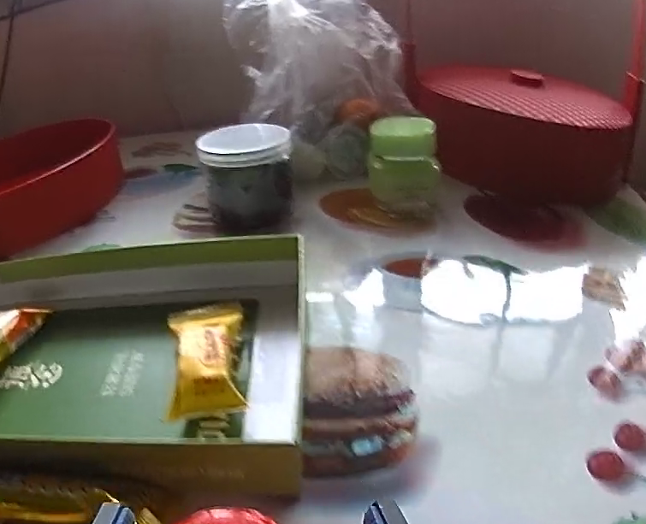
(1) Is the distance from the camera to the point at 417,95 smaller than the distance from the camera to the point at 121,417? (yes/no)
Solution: no
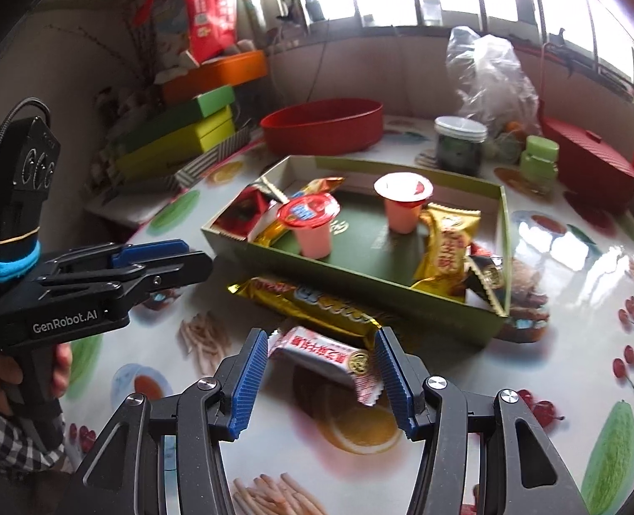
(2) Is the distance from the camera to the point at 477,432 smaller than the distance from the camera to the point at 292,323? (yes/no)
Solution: yes
